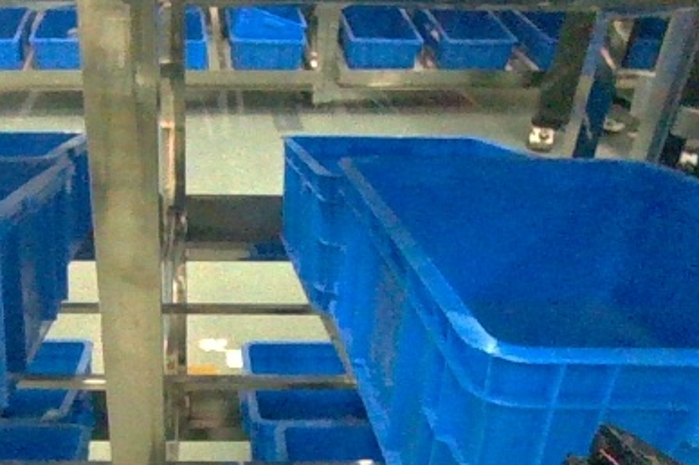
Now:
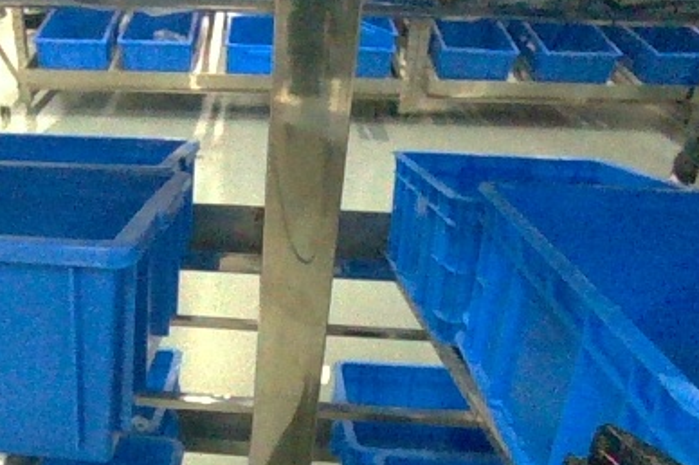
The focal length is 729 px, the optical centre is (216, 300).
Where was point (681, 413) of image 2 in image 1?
[463, 343]
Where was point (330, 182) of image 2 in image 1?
[148, 153]
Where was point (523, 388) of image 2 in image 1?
[375, 344]
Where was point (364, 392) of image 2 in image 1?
[272, 370]
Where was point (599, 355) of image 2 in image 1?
[415, 303]
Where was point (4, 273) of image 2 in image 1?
out of view
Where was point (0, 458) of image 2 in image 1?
out of view
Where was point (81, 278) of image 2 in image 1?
out of view
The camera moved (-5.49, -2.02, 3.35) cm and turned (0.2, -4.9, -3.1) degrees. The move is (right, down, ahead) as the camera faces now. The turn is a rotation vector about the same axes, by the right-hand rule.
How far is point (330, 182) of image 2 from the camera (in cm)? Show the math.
In image 1: (148, 153)
Lens distortion: small
With the camera's turn undone = (148, 153) rotated by (-0.2, 4.9, 3.1) degrees = (218, 154)
Parallax in x = 218 − 330 = -112 px
Pixels from centre = 218 − 216 = 2 px
Depth = (focal length × move right − pixels from centre × move ahead) / parallax = (729 × (-5.49) − 2 × 3.35) / (-112) = (-4002.21 − 6.7) / (-112) = -4008.91 / (-112) = 35.8 cm
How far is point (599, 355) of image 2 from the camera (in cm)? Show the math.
In image 1: (415, 303)
Lens distortion: small
With the camera's turn undone = (415, 303) rotated by (-0.2, 4.9, 3.1) degrees = (483, 318)
Parallax in x = 483 − 599 = -116 px
Pixels from centre = 483 − 216 = 267 px
Depth = (focal length × move right − pixels from centre × move ahead) / parallax = (729 × (-5.49) − 267 × 3.35) / (-116) = (-4002.21 − 894.45) / (-116) = -4896.66 / (-116) = 42.2 cm
